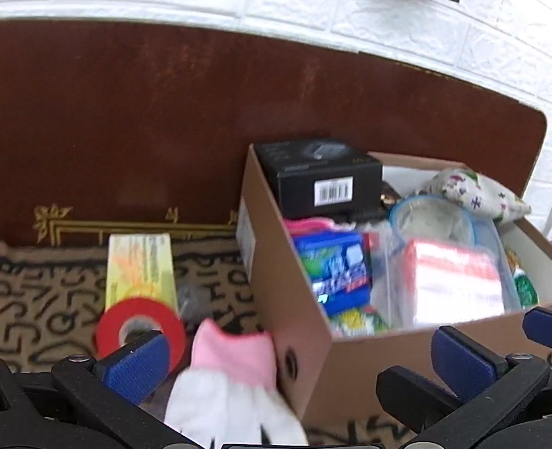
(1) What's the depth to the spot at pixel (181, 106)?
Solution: ~41.1 cm
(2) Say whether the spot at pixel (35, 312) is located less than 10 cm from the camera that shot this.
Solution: No
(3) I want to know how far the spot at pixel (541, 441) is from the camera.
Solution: ~5.2 cm
